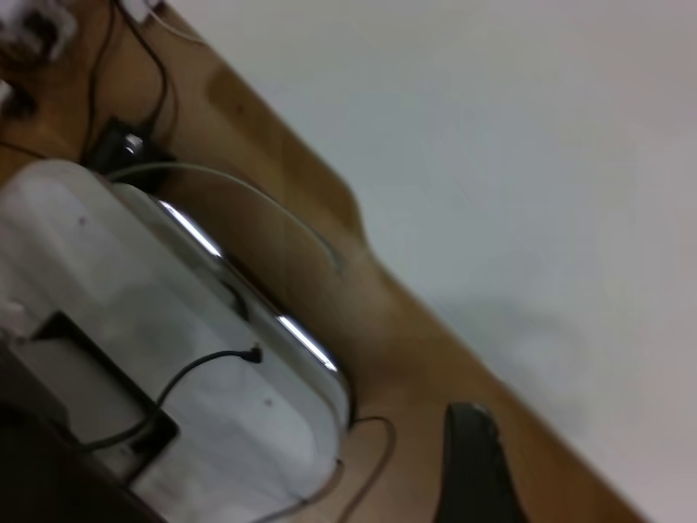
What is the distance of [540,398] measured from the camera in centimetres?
46.8

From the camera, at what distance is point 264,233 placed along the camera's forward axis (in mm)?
481

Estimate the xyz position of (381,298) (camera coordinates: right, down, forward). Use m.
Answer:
(0.028, 0.022, 0.473)

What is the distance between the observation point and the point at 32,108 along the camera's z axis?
499 mm

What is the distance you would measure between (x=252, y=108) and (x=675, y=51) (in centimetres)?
30.0

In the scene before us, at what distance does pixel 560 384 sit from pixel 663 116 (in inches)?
7.88

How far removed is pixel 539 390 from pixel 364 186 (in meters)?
0.191

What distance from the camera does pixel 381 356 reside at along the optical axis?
1.553ft

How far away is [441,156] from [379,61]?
0.082m

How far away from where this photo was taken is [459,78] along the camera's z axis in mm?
476

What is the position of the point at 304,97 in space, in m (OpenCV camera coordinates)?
(-0.028, -0.124, 0.483)

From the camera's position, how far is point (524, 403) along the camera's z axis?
467 mm

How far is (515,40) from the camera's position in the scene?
0.474 meters

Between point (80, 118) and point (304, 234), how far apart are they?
0.189 meters

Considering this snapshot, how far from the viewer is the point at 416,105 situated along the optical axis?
478mm

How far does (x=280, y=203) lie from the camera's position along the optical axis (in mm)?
482

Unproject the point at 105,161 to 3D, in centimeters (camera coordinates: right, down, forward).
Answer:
(-17.3, -7.7, 48.6)

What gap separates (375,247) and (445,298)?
6.2 centimetres
